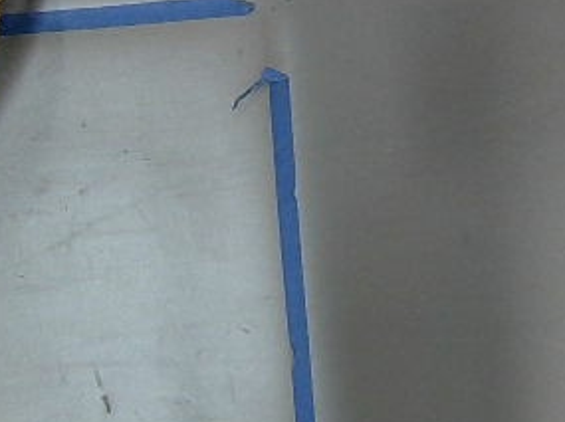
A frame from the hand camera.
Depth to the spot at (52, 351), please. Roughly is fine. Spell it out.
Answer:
Forty-six centimetres
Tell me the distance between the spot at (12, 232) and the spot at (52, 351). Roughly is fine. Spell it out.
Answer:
Six centimetres
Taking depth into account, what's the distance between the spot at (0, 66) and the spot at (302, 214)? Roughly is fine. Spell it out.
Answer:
Sixteen centimetres
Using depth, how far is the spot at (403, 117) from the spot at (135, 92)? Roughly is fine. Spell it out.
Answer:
Thirteen centimetres
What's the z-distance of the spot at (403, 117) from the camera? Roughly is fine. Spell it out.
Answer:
Forty-four centimetres
